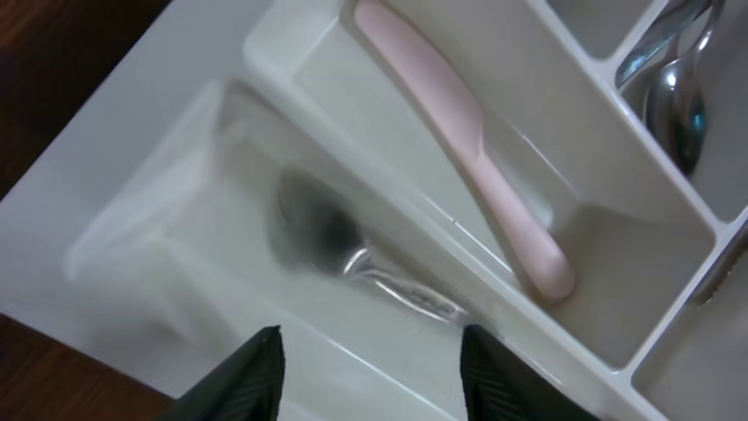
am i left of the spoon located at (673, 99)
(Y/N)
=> Y.
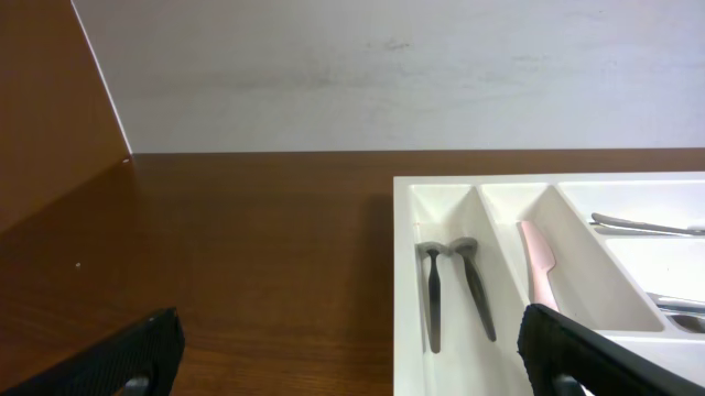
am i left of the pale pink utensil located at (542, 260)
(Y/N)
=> Y.
